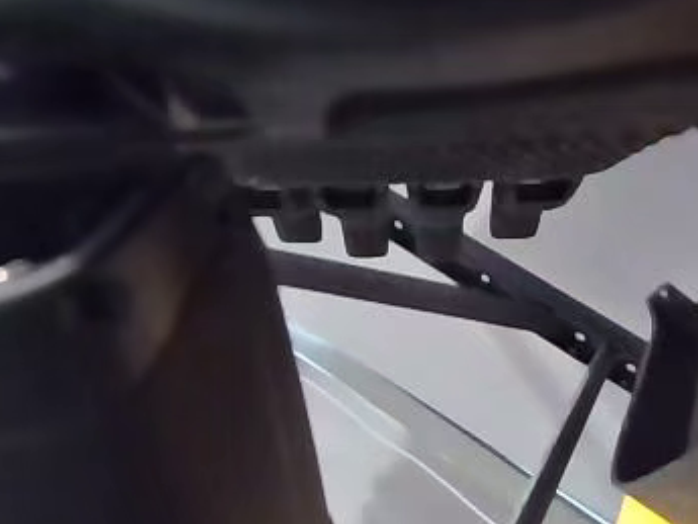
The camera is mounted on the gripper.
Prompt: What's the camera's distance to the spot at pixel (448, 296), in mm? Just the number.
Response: 646

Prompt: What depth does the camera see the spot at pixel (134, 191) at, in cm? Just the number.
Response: 6.1

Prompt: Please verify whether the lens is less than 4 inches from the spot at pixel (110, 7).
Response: Yes

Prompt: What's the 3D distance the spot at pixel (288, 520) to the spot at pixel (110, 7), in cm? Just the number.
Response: 5.7

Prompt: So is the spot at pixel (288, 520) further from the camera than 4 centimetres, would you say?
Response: Yes

